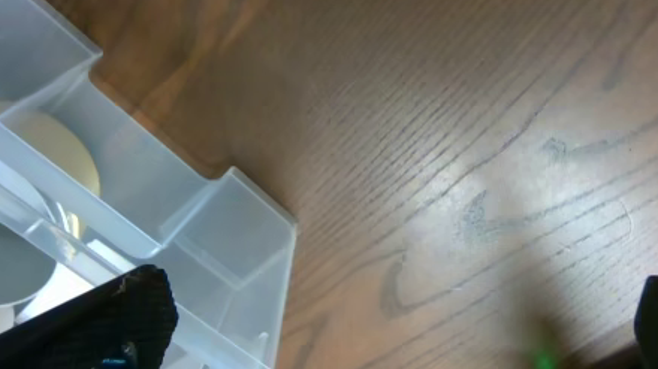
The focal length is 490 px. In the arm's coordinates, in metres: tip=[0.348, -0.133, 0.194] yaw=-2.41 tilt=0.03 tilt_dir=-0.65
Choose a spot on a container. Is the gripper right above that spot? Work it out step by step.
Container: at (11, 91)
Where the gripper would land: (402, 56)
Error right in the picture ≈ -0.243 m
Error up in the picture ≈ -0.024 m
Picture right, in the arm's axes = (cos(yaw), sin(yaw)) = (cos(-2.41), sin(-2.41)) = (-0.744, -0.668)
Picture up, in the arm's axes = (-sin(yaw), cos(yaw)) = (0.668, -0.744)
Move = error right · picture right + error up · picture up = -0.243 · (-0.744, -0.668) + (-0.024) · (0.668, -0.744) = (0.165, 0.180) m
New position = tip + move = (0.348, -0.133) + (0.165, 0.180) = (0.513, 0.047) m
Distance to move = √(0.165² + 0.180²) = 0.244 m
Lined up (within 0.02 m)? 0.244 ≥ 0.02, so no
